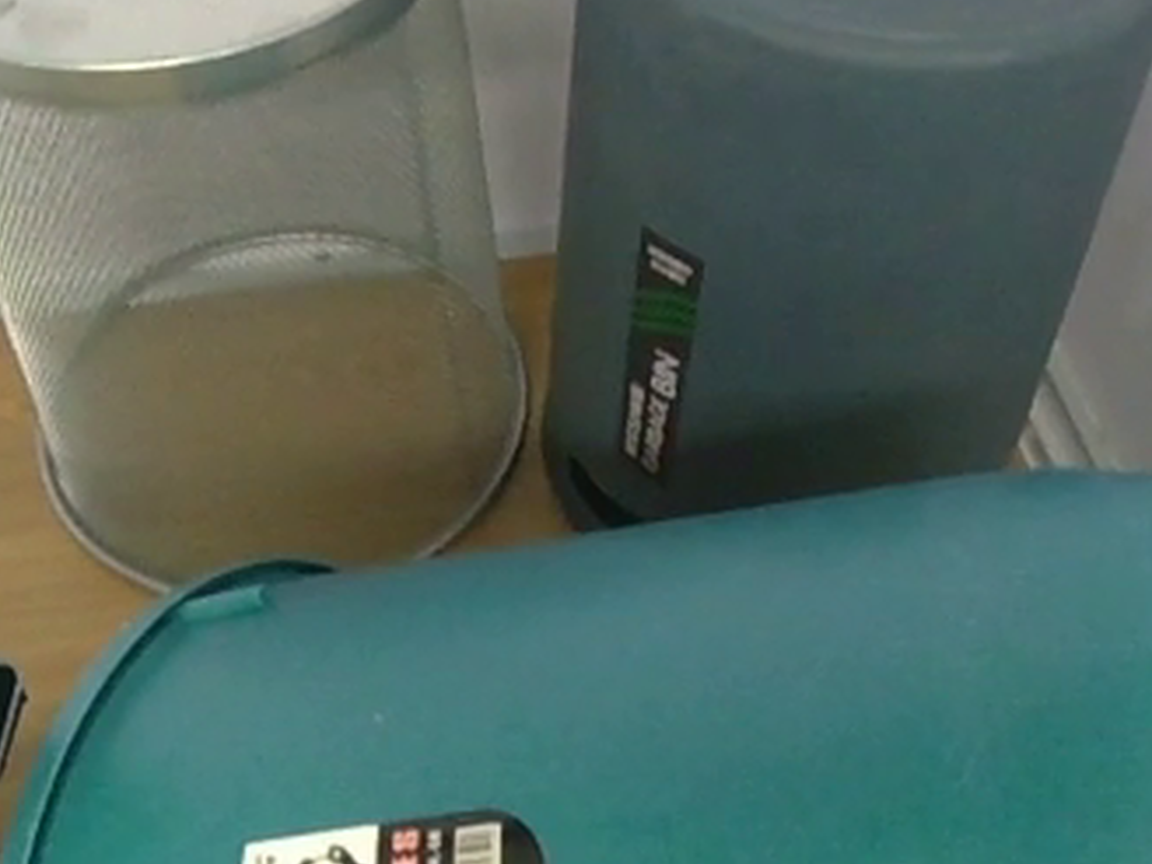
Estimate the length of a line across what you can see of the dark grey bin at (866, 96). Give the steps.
True size ≈ 18.0 cm
Opposite edges: (570, 118), (1115, 162)
Size in the image = √((1115 − 570)² + (162 − 118)²) = 547 px
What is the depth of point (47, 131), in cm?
41.4
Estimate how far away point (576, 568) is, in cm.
32.1
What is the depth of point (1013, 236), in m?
0.446
